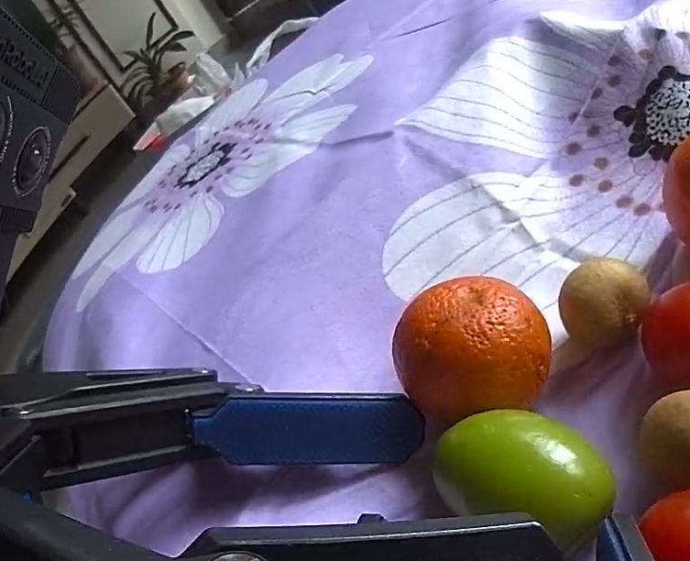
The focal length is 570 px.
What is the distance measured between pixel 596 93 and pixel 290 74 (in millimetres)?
288

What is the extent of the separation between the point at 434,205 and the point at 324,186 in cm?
5.4

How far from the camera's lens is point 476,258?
0.612ft

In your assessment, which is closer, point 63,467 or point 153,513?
point 63,467

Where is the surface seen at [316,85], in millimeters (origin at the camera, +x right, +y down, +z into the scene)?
(-26, -140, 394)

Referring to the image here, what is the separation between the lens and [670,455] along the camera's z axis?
3.96 inches

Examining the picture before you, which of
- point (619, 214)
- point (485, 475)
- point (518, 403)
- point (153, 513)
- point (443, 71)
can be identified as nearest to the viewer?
point (485, 475)

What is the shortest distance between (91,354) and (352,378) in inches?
7.25

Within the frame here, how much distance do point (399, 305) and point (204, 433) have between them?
0.076 m

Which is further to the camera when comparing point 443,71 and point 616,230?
point 443,71

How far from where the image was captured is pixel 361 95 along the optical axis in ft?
1.088

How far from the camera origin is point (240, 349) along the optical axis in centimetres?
19.0

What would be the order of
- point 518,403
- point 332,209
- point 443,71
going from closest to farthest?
1. point 518,403
2. point 332,209
3. point 443,71

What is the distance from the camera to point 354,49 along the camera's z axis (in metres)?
0.414

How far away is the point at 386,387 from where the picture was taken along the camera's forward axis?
0.163 meters

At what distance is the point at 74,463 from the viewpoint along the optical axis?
0.117m

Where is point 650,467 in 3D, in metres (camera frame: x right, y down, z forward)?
(0.067, 0.040, 0.106)

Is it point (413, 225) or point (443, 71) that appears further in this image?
point (443, 71)

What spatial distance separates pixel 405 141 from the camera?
0.225m

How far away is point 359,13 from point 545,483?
0.478 meters

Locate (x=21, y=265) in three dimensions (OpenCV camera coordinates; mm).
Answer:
(-1222, -112, 1872)

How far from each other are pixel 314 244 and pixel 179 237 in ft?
0.491

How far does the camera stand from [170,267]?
298 millimetres
